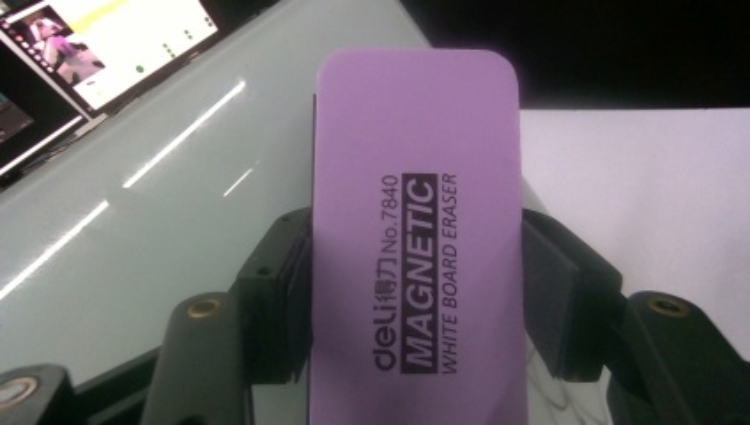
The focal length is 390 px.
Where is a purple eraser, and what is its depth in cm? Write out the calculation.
Pixel: (418, 362)
Opposite edges: (313, 237), (519, 237)
Span in pixels = 519 − 313 = 206 px
Real span ≈ 4.4 cm
Depth = focal length × real span / span in pixels = 390 × 4.4 / 206 = 8.3 cm
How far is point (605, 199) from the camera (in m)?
0.355
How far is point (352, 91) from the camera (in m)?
0.083
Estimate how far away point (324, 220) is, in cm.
8.1
